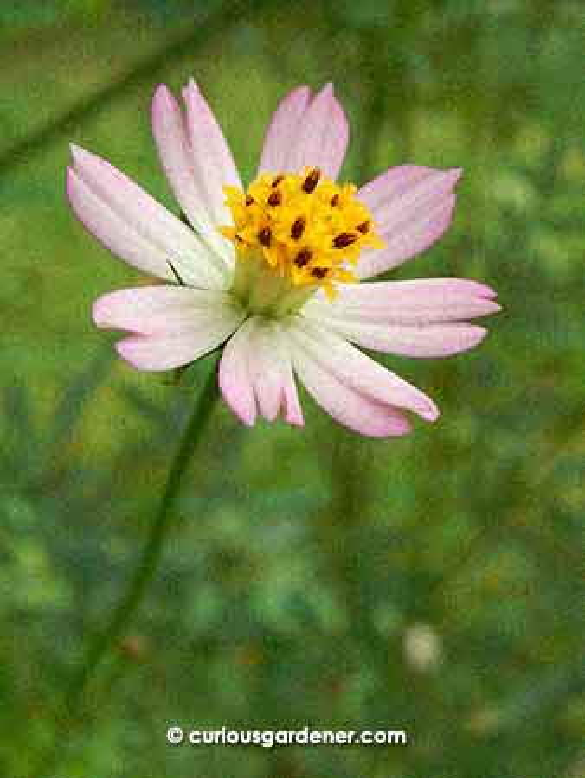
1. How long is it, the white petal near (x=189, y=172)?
around 1.6 centimeters
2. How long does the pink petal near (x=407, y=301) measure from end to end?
around 1.6 centimeters
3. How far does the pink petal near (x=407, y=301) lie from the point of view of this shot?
around 15.6 centimeters
